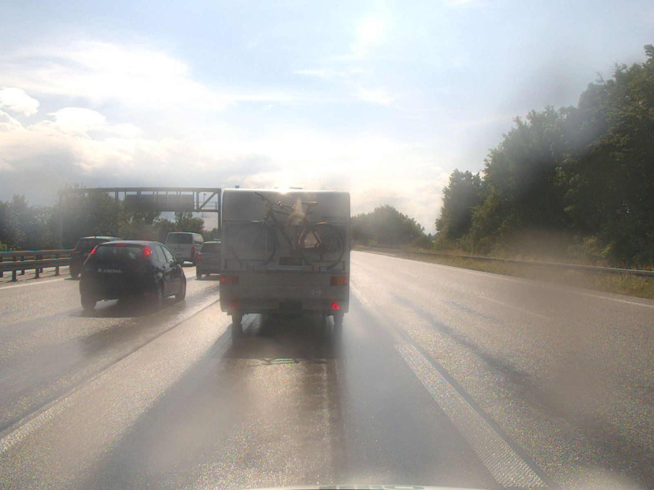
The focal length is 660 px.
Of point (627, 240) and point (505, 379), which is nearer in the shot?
point (505, 379)

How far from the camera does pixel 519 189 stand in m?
41.7

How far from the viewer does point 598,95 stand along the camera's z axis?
3004 centimetres

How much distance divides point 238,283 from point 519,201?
38530mm

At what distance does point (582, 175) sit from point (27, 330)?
27811 millimetres

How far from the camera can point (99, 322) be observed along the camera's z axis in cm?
1231

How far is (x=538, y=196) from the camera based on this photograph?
4229 centimetres

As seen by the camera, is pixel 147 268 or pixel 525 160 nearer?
pixel 147 268

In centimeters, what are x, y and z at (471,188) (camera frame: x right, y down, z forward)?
(1440, -545, 6578)

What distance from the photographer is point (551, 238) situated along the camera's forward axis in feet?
131

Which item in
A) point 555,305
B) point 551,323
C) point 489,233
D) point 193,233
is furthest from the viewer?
point 489,233

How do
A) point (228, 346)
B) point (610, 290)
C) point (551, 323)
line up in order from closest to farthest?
point (228, 346) → point (551, 323) → point (610, 290)

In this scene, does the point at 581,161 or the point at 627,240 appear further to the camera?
the point at 581,161

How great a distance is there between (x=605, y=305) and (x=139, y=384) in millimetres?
13496

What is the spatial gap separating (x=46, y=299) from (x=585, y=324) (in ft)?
42.4

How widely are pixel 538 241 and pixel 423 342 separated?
105 feet

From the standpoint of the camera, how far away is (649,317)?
46.0 feet

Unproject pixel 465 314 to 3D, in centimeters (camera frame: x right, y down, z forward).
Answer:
(300, 143, 1428)

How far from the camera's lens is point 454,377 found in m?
7.60

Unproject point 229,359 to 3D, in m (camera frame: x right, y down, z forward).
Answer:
(-1.26, 1.42, 8.59)

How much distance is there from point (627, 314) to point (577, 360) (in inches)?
264

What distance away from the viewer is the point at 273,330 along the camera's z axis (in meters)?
11.2

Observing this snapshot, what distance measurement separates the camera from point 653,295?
65.5 feet
